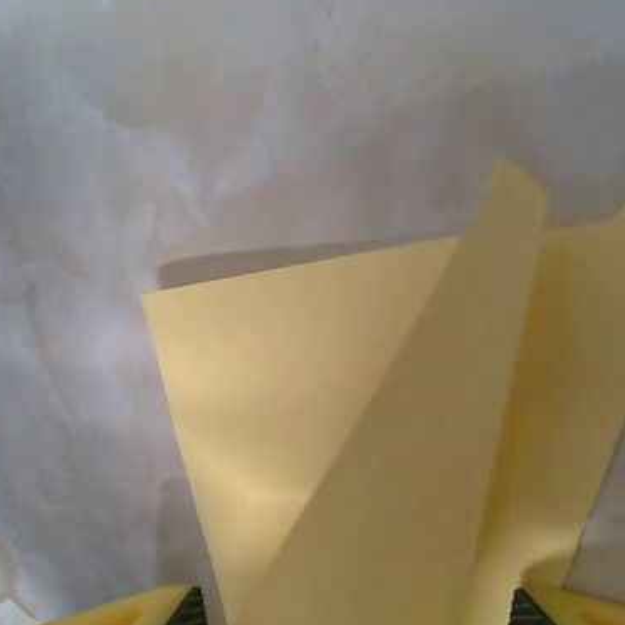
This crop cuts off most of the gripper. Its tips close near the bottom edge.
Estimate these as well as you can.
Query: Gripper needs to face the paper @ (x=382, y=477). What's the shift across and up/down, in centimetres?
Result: 0.3 centimetres to the right, then 1.4 centimetres up
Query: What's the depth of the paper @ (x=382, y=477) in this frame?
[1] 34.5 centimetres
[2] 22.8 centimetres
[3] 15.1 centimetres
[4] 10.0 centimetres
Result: 4
